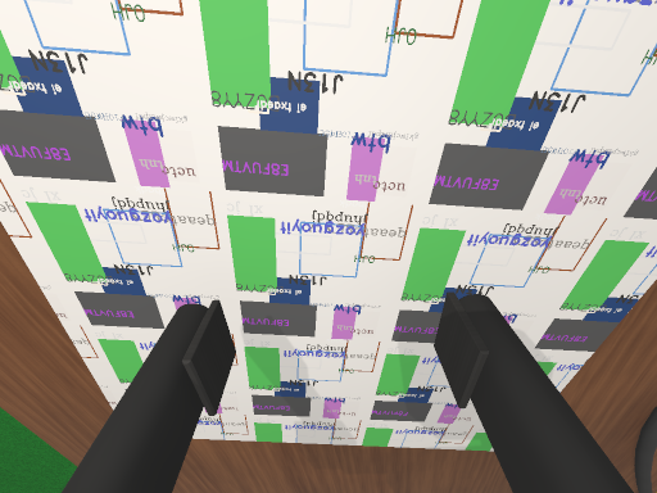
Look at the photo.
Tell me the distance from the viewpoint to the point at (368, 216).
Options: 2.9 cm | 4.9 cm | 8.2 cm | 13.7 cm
8.2 cm

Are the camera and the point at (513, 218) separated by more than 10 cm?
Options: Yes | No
No

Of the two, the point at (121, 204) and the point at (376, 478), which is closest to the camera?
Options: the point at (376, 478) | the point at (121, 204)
the point at (121, 204)

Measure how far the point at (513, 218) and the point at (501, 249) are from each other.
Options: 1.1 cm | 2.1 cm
1.1 cm

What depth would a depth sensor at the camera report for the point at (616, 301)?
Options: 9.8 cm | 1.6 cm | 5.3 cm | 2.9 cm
9.8 cm

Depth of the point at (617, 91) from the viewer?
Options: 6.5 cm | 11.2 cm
6.5 cm

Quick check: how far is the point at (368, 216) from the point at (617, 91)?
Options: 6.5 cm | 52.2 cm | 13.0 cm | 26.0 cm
6.5 cm

